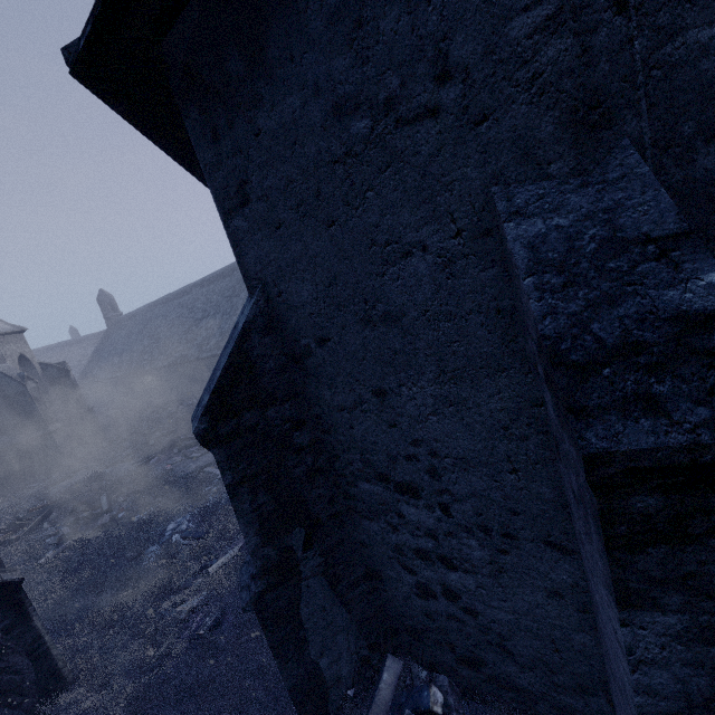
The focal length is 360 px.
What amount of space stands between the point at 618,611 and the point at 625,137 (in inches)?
90.1

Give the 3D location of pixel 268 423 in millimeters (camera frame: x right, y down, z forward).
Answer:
(-883, 661, 3555)

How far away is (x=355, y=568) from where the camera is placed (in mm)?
4117

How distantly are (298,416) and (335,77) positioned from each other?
9.36 feet

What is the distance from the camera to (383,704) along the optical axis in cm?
390

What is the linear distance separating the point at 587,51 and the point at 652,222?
93cm

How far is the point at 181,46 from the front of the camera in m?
3.03

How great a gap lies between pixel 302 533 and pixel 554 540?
94.1 inches

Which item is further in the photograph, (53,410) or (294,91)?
(53,410)

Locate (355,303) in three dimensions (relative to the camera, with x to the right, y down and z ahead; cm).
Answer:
(-1, -45, 297)

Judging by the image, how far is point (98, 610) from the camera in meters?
6.84

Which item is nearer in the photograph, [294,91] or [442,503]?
[294,91]

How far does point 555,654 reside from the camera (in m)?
3.10

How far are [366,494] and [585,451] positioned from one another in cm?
275

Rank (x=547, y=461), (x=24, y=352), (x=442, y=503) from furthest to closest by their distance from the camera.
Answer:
(x=24, y=352) → (x=442, y=503) → (x=547, y=461)

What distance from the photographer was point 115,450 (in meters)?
18.8

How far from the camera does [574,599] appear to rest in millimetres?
2799

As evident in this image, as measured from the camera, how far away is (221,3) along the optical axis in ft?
8.80

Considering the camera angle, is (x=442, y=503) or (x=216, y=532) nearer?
(x=442, y=503)

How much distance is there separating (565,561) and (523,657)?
1.37 metres

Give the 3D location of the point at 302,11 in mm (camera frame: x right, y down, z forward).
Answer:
(-367, -2297, 2375)

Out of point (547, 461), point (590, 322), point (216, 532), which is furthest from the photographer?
point (216, 532)

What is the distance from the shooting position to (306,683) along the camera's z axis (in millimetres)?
3902
